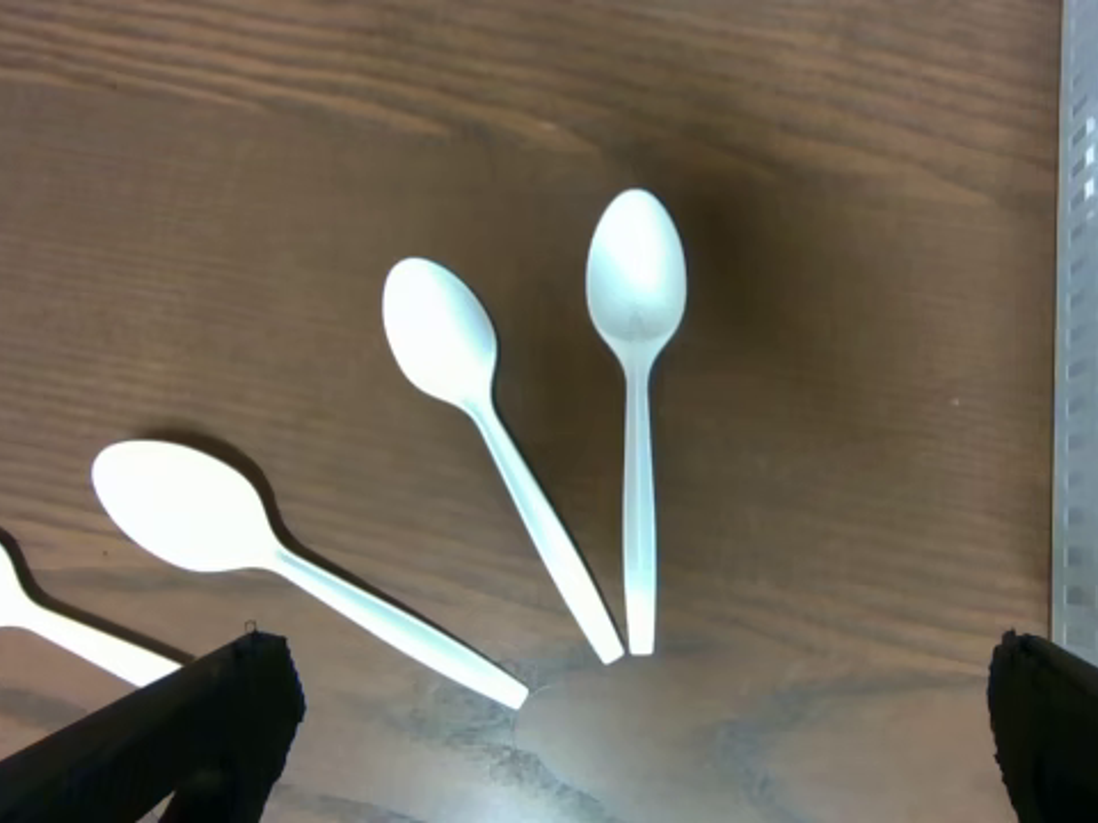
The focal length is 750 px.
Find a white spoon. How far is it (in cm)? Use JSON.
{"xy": [637, 254], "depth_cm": 27.9}
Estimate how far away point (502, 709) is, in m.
0.26
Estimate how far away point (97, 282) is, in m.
0.28
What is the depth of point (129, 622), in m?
0.26
